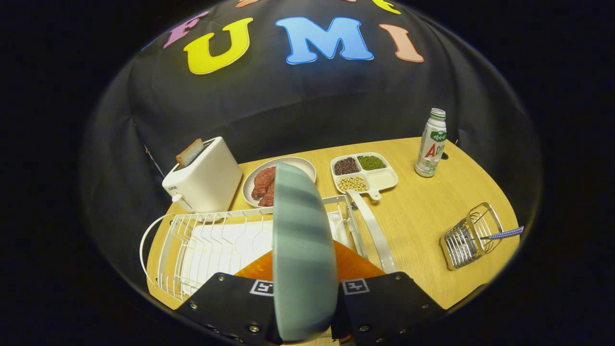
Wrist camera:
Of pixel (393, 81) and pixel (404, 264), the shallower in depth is pixel (404, 264).
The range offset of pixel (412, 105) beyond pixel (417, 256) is 36.4 centimeters.
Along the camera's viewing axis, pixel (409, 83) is 48.4 centimeters out.
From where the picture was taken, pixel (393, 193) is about 33.3 centimeters away.
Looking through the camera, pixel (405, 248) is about 21.6 centimeters away.
